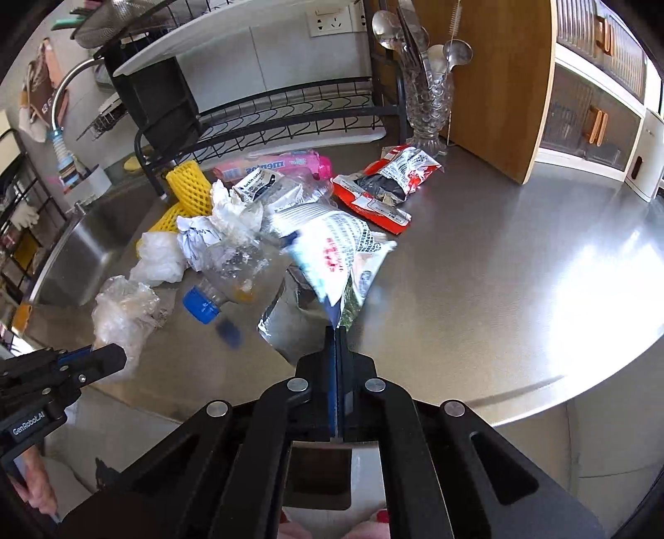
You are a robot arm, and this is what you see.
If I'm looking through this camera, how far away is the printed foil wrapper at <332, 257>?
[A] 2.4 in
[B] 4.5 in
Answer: B
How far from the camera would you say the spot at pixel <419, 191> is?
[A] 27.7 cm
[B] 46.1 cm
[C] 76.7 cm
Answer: A
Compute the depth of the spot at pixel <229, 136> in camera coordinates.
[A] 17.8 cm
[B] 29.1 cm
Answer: B
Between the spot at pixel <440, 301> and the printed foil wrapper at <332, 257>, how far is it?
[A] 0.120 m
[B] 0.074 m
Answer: A
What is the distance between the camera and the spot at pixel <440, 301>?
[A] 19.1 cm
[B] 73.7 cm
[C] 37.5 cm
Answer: A
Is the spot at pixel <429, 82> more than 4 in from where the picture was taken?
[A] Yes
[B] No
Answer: A
